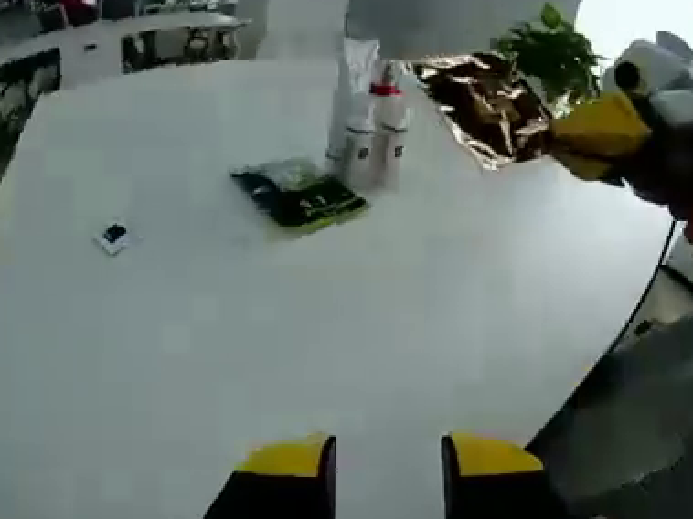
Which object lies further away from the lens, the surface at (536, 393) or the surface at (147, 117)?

The surface at (147, 117).

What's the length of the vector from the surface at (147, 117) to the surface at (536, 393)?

73 cm.

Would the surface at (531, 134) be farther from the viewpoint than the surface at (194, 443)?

No.

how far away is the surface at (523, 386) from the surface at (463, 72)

25 cm.

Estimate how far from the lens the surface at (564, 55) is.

88 cm.

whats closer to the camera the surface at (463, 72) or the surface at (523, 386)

The surface at (463, 72).

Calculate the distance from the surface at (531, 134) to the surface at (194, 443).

26 cm.

